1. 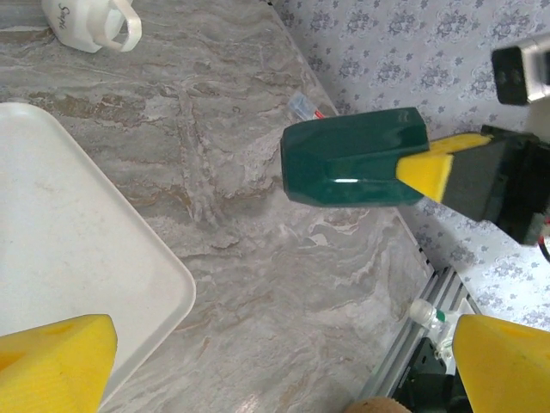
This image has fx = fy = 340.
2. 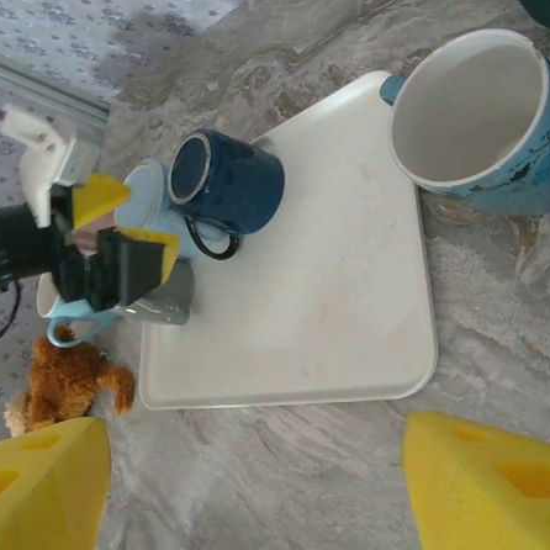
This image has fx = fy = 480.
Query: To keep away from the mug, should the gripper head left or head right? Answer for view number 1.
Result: right
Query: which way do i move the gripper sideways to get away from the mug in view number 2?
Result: left
